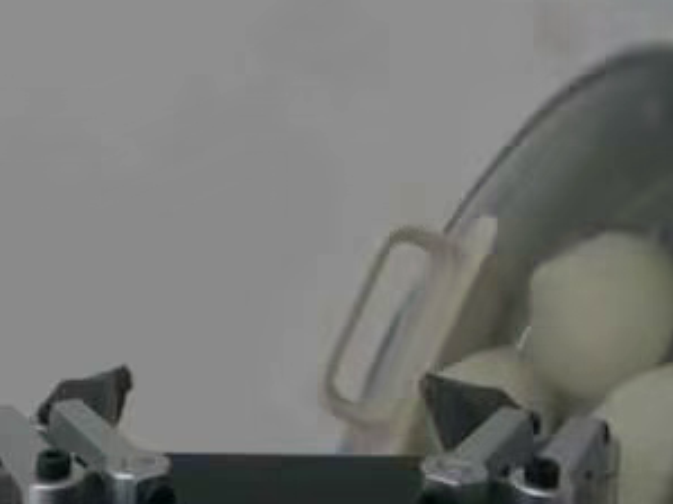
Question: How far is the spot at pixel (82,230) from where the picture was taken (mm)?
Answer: 579 mm

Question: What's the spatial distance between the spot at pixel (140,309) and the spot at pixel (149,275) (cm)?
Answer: 2.8 cm

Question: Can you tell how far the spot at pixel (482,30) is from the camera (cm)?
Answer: 65.9 cm

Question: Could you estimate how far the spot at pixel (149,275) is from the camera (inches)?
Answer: 23.1 in

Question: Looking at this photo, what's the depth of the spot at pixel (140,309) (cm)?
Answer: 58.4 cm

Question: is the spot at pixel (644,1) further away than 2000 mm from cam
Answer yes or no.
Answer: no

